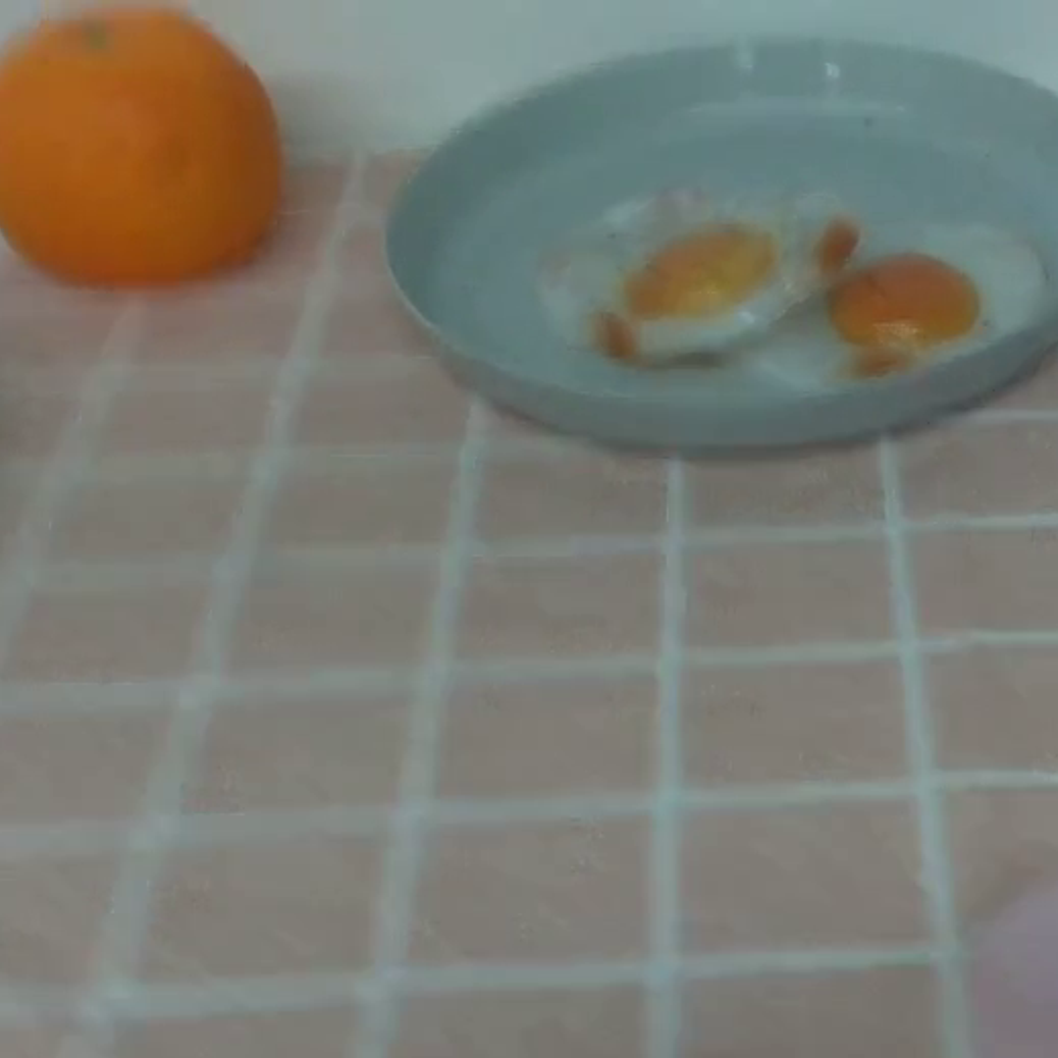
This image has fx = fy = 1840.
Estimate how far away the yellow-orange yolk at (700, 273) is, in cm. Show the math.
Actual span ≈ 4.0 cm
Opposite edges: (623, 289), (777, 258)
Span in the image = √((777 - 623)² + (289 - 258)²) = 157 px
Depth = focal length · actual span / span in the image = 1840 · 4.0 / 157 = 46.9 cm
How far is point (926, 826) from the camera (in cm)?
33.5
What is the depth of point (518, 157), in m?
0.516
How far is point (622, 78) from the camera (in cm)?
53.5
